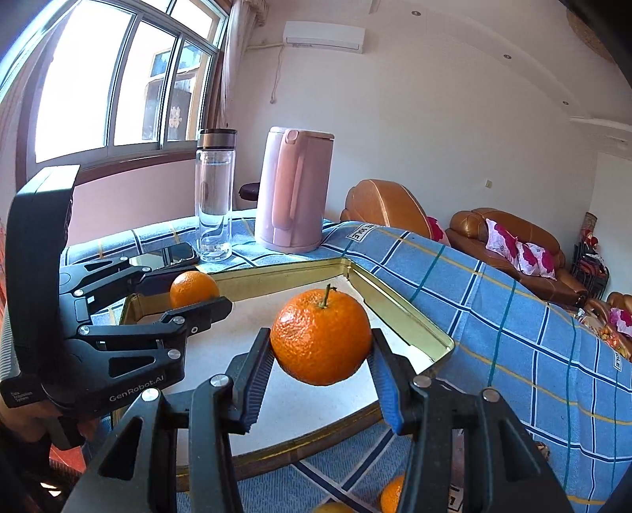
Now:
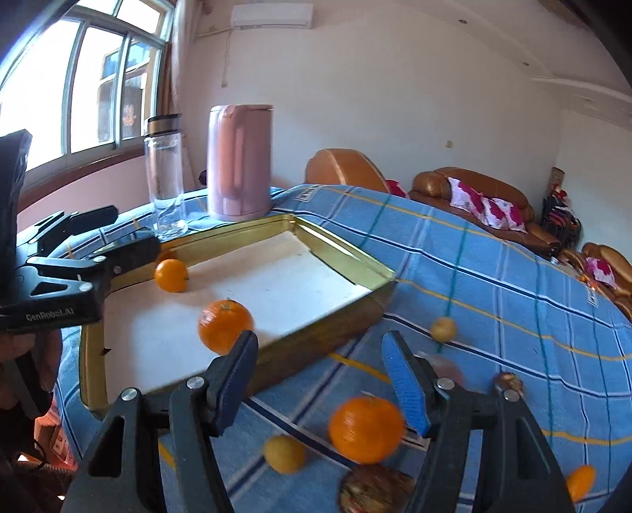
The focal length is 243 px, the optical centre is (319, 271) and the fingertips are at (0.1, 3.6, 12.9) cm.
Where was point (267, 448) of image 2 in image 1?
[315, 511]
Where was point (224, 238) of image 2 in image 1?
[277, 276]
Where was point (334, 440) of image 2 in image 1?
[384, 507]
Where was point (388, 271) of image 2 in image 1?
[448, 339]
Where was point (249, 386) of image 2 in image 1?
[300, 450]
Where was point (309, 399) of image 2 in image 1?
[360, 464]
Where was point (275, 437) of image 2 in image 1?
[324, 503]
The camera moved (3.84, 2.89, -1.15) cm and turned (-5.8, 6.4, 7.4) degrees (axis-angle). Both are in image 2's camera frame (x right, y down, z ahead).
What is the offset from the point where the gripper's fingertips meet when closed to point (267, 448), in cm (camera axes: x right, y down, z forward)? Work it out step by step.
Same point in image 1: (315, 511)
Lens distortion: too large to triangulate
Estimated depth ~ 11.5 cm
Right of the camera ~ -3.1 cm
Down from the camera ~ 10.7 cm
Offset = (right, down, depth) - fingertips = (-3.1, 10.7, 11.5) - (0.1, 3.6, 12.9) = (-3.2, 7.1, -1.4) cm
Between the fingers? no
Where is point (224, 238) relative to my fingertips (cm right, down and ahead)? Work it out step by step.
Same point in image 1: (277, 276)
Lens distortion: too large to triangulate
Estimated depth ~ 29.8 cm
Right of the camera ~ -12.3 cm
Down from the camera ~ -4.3 cm
Offset = (right, down, depth) - fingertips = (-12.3, -4.3, 29.8) - (0.1, 3.6, 12.9) = (-12.4, -7.9, 16.9) cm
Between the fingers? no
